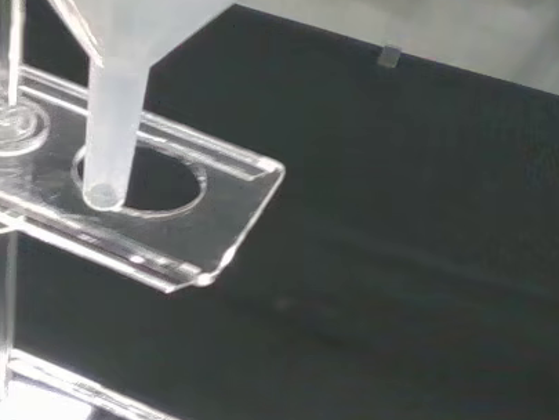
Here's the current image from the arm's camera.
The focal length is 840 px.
From this vantage point, how far off is the spot at 479,300?

It's about 582 millimetres away.

I want to know how far the spot at 64,357 is from the camera.

The depth is 460 millimetres.

What's the camera depth reading for the spot at 540,326?

573 millimetres, roughly.

Estimate the distance between the camera and the spot at 218,245.

272 millimetres or so.

Please give distance of the spot at 510,214 from the spot at 64,357.

About 378 millimetres.

The spot at 239,390 — depth?

About 469 millimetres.

I'd like the distance from the camera to the spot at 510,214.

678 millimetres from the camera.

Along the viewing direction, how far away is the spot at 471,177?

Roughly 712 millimetres.

